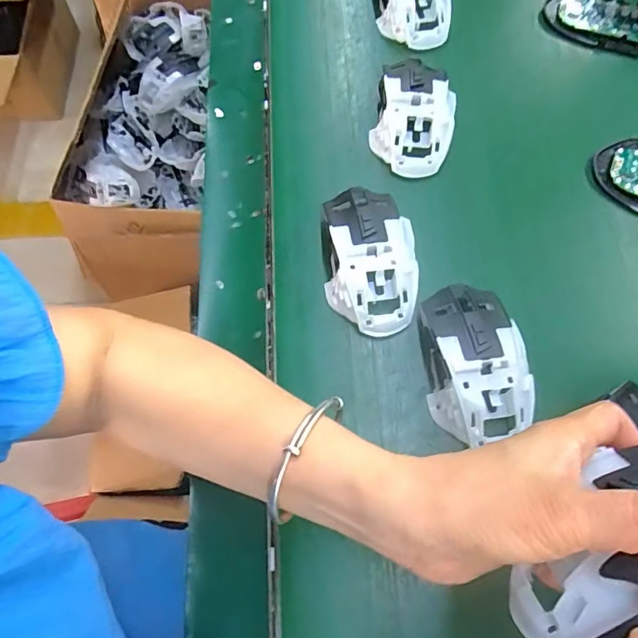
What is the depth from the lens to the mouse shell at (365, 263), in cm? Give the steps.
Edges: (365, 188), (374, 338)
True span across the line of sight ≈ 11.0 cm
Apparent span = √((374 - 365)² + (338 - 188)²) = 150 px
Focal length ≈ 490 px
Distance = focal length × true span / apparent span = 490 × 11.0 / 150 = 35.9 cm
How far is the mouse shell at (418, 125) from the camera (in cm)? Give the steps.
Edges: (412, 58), (412, 178)
True span across the line of sight ≈ 10.2 cm
Apparent span = 178 - 58 = 120 px
Distance = focal length × true span / apparent span = 490 × 10.2 / 120 = 41.6 cm
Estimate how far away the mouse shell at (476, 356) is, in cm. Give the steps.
Edges: (469, 286), (469, 447)
True span across the line of sight ≈ 10.8 cm
Apparent span = 447 - 286 = 161 px
Distance = focal length × true span / apparent span = 490 × 10.8 / 161 = 32.9 cm
